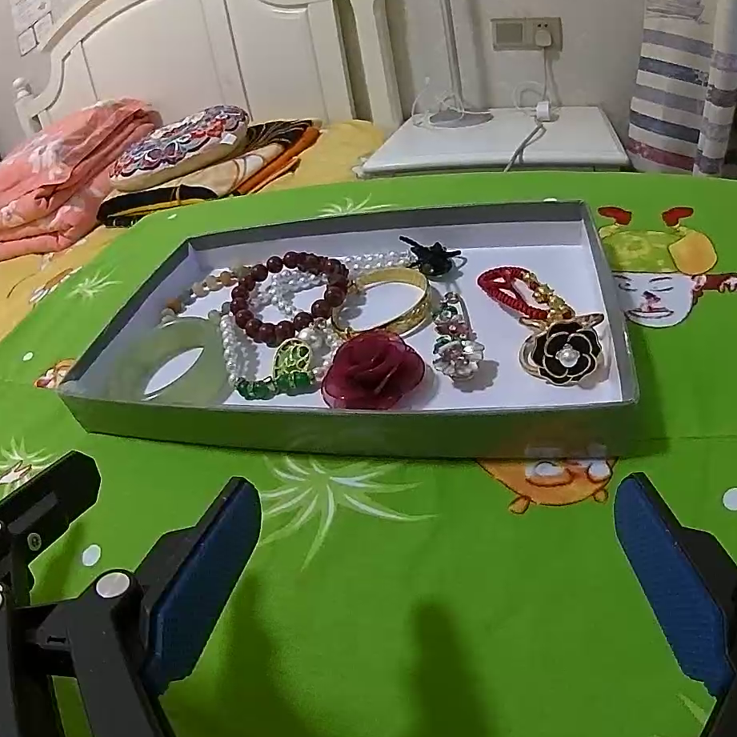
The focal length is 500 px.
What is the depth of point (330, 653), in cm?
14.2
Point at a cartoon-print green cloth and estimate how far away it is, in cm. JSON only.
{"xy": [437, 667], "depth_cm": 13.6}
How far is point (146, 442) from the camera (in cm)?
22.5
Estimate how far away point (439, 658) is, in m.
0.138
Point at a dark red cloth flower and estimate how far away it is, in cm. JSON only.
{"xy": [375, 368], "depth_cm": 21.6}
